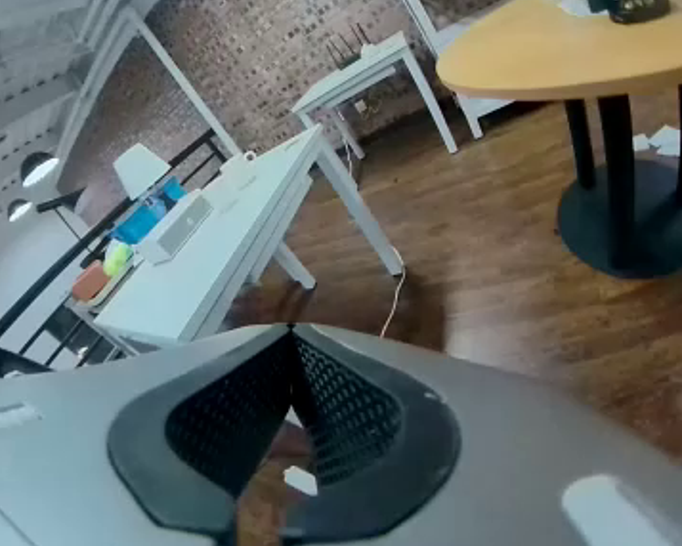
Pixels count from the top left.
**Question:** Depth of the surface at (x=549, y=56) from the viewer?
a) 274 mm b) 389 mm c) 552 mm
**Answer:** b)

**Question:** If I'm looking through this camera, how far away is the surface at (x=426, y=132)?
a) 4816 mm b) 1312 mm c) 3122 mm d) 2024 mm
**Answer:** d)

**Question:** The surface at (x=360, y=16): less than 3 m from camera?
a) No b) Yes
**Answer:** b)

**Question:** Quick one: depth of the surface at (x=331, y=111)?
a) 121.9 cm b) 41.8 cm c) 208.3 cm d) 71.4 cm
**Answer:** c)

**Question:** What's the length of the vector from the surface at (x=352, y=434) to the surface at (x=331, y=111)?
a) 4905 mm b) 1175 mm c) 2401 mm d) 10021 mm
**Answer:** c)

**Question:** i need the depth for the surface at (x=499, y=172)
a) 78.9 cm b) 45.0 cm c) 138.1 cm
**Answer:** c)

